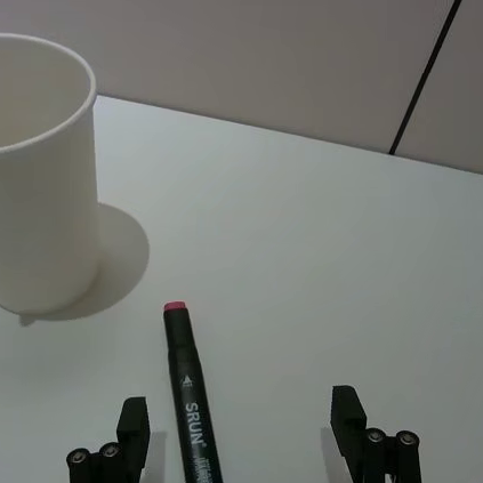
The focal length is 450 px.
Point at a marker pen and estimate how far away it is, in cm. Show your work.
Location: (188, 424)
Edge pixels: (175, 406), (207, 401)
Apparent span = sqrt((207 - 175)^2 + (406 - 401)^2) = 32 px
True span ≈ 1.5 cm
Distance = focal length * true span / apparent span = 450 * 1.5 / 32 = 21.1 cm
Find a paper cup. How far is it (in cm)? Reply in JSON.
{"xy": [16, 206], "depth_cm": 17.2}
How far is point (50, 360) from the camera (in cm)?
23.3
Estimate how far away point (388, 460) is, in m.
0.144
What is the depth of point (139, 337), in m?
0.244
